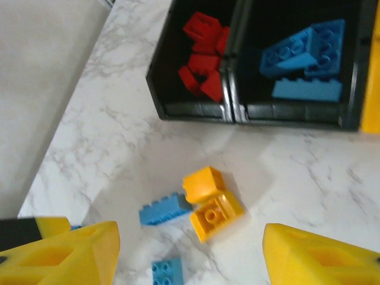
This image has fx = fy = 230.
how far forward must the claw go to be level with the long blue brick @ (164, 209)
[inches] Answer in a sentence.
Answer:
The axial distance from the jaws to the long blue brick @ (164, 209) is 6.2 in.
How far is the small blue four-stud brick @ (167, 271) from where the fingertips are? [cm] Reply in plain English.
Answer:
Straight-line range from the fingertips to the small blue four-stud brick @ (167, 271): 20.8 cm.
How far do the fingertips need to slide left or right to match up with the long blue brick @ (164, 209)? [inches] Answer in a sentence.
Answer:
In the left-right direction, the long blue brick @ (164, 209) is displaced from the claw by 1.3 in to the left.
